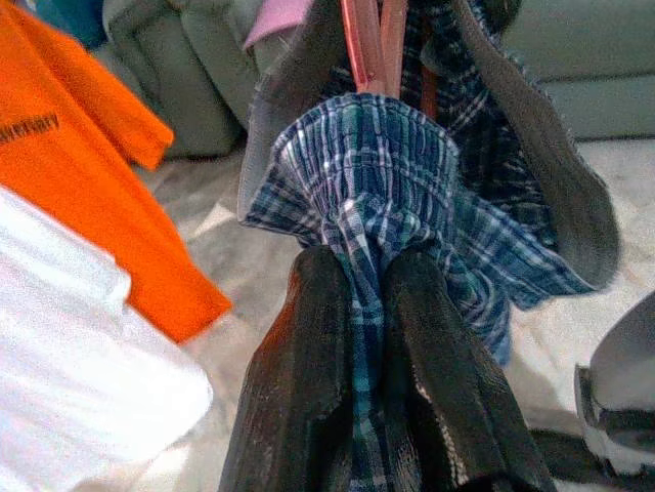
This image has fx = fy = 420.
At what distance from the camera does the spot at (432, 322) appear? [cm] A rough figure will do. 7 centimeters
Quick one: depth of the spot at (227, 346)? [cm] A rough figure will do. 95 centimeters
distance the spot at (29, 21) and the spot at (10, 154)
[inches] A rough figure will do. 8 inches
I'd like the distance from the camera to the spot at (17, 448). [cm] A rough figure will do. 70 centimeters
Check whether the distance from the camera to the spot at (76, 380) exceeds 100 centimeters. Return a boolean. false
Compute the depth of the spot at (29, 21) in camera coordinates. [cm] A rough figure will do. 56 centimeters
